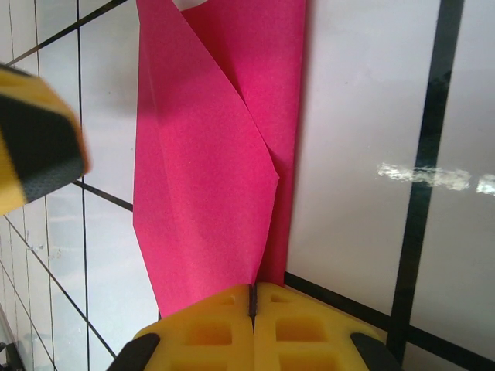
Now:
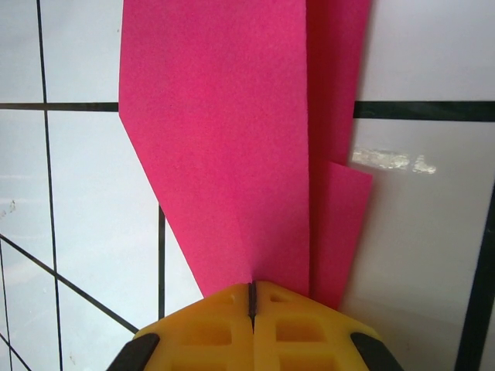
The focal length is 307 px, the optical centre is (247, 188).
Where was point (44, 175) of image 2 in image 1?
[81, 238]
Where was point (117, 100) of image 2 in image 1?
[131, 201]
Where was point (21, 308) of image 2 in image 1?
[63, 337]
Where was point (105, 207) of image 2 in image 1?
[122, 281]
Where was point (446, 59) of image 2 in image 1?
[348, 265]
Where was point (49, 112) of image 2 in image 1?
[85, 190]
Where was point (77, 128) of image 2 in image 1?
[104, 211]
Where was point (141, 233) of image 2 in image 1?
[147, 313]
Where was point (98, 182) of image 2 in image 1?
[118, 260]
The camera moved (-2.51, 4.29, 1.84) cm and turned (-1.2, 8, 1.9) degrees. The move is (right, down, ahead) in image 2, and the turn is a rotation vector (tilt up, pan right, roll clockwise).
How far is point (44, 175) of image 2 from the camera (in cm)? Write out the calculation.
Match in image 1: (81, 238)
Lens distortion: small
Corrected for the turn = (81, 238) rotated by (1.2, -8, -1.9) degrees = (23, 242)
Parallax in y = 242 - 175 = 67 px
Pixels from centre = 242 - 188 = 54 px
Depth = (focal length · move down - pixels from centre · move ahead) / parallax = (307 · 4.29 - 54 · 1.84) / 67 = (1317.03 - 99.36) / 67 = 1217.67 / 67 = 18.2 cm
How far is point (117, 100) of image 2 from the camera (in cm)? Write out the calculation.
Match in image 1: (131, 201)
Lens distortion: small
Corrected for the turn = (131, 201) rotated by (1.2, -8, -1.9) degrees = (79, 200)
Parallax in y = 200 - 100 = 100 px
Pixels from centre = 200 - 188 = 12 px
Depth = (focal length · move down - pixels from centre · move ahead) / parallax = (307 · 4.29 - 12 · 1.84) / 100 = (1317.03 - 22.08) / 100 = 1294.95 / 100 = 12.9 cm
